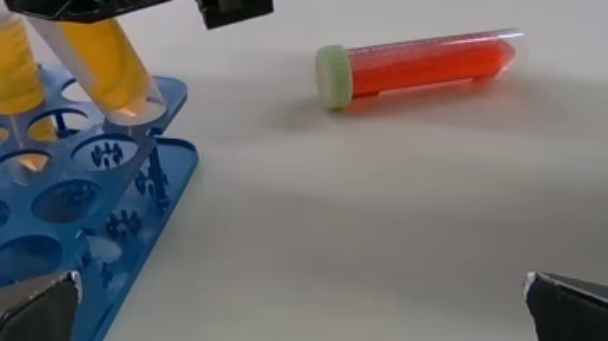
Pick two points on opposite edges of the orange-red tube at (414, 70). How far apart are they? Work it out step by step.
Physical span ≈ 10.9 cm
Edges: (318, 79), (510, 62)
Apparent span = √((510 - 318)² + (79 - 62)²) = 193 px
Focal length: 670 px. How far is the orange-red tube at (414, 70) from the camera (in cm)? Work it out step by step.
Depth = focal length · physical span / apparent span = 670 · 10.9 / 193 = 37.8 cm
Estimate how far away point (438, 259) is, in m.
0.276
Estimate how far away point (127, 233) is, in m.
0.296
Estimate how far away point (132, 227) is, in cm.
29.9
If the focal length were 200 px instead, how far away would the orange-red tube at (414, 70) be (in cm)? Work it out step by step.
Depth = focal length · physical span / apparent span = 200 · 10.9 / 193 = 11.3 cm
